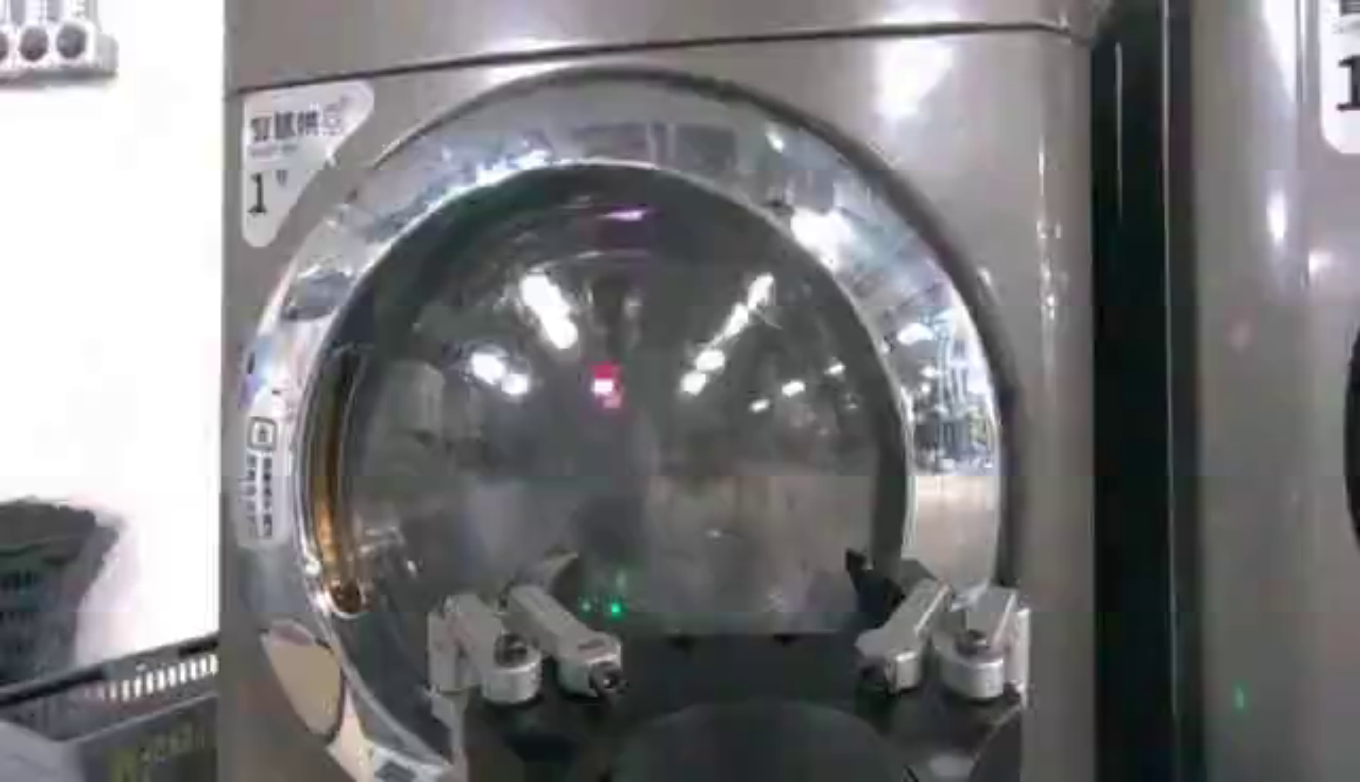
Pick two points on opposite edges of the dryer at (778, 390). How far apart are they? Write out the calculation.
Physical size: about 67.7 cm
Edges: (224, 389), (1089, 391)
Apparent size = sqrt((1089 - 224)^2 + (391 - 389)^2) = 865 px
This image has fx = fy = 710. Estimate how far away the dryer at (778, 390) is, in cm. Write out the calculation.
Distance from the camera = focal length * physical size / apparent size = 710 * 67.7 / 865 = 55.6 cm
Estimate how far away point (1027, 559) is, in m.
0.499
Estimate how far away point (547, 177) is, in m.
0.531
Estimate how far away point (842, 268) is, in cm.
50.9
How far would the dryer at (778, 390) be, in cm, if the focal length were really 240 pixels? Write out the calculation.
Distance from the camera = focal length * physical size / apparent size = 240 * 67.7 / 865 = 18.8 cm
